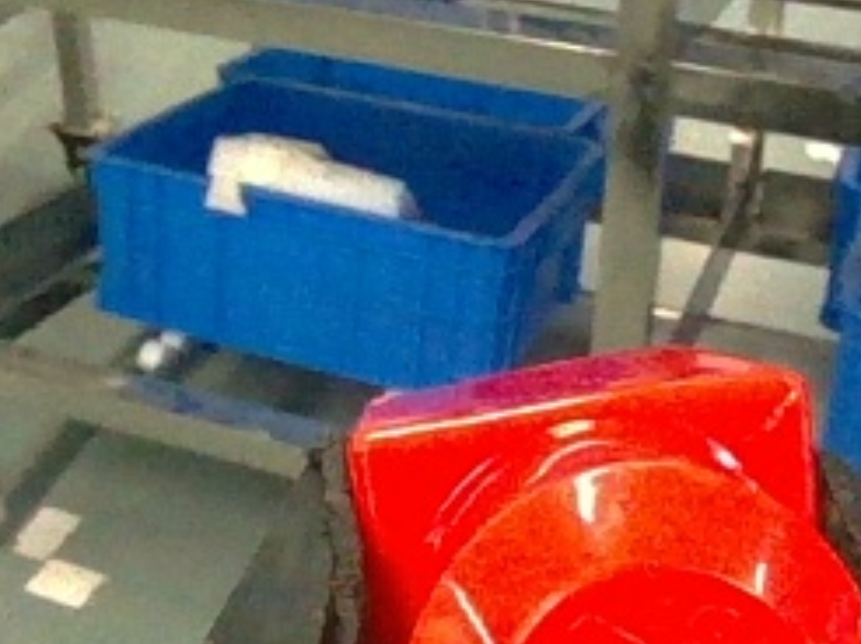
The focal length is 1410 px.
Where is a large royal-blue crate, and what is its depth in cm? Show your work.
Position in the image: (439, 295)
Edges: (95, 187), (570, 277)
Size in pixels = sqrt((570 - 95)^2 + (277 - 187)^2) = 483 px
Actual size ≈ 45.7 cm
Distance from the camera = focal length * actual size / size in pixels = 1410 * 45.7 / 483 = 133.4 cm
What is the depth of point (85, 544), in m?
1.484
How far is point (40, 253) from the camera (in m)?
1.489
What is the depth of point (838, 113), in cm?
88.3
